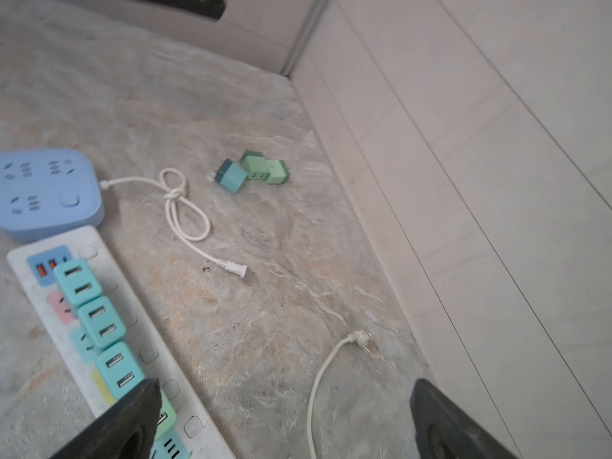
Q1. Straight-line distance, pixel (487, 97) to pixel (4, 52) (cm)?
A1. Roughly 74.8 centimeters

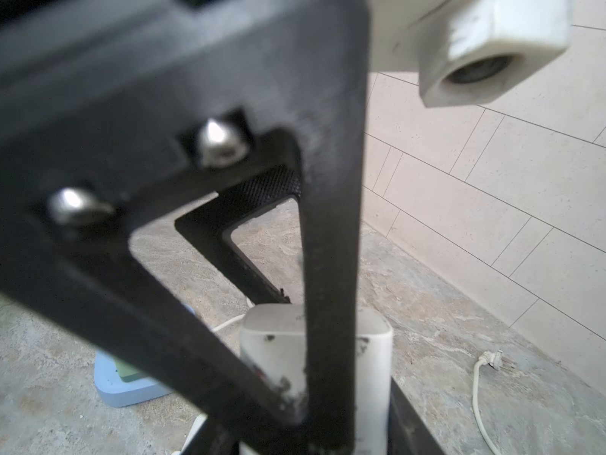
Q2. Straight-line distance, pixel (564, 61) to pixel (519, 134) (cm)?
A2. Roughly 10.9 centimeters

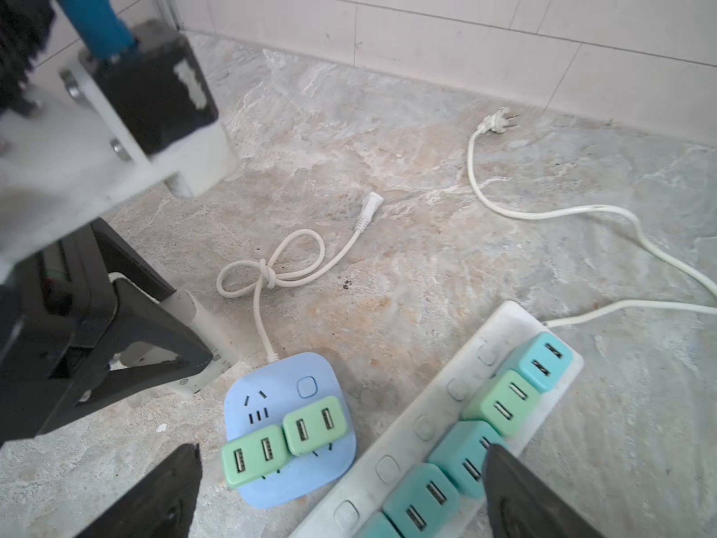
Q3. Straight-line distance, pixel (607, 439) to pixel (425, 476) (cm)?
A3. Roughly 19.6 centimeters

